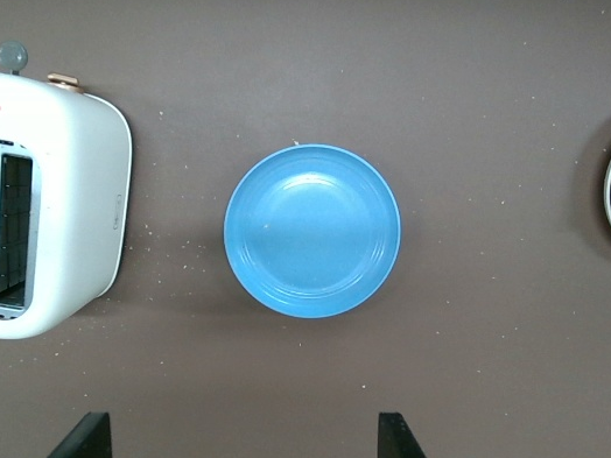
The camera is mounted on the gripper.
For the blue plate, the width is 0.197 metres.
In terms of distance to the camera, between the blue plate and the toaster the larger belongs to the blue plate.
